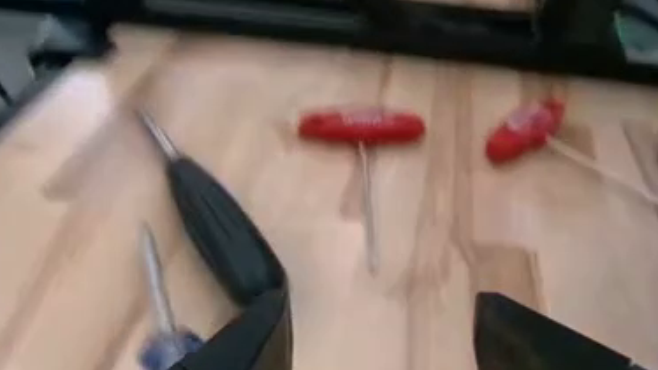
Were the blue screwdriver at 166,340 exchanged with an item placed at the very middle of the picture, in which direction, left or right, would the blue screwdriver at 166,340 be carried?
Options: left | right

right

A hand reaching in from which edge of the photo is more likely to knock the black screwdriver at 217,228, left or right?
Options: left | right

left

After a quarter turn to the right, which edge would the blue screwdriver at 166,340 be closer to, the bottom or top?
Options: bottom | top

top

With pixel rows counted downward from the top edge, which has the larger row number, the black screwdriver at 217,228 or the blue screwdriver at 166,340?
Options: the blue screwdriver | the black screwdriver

the blue screwdriver

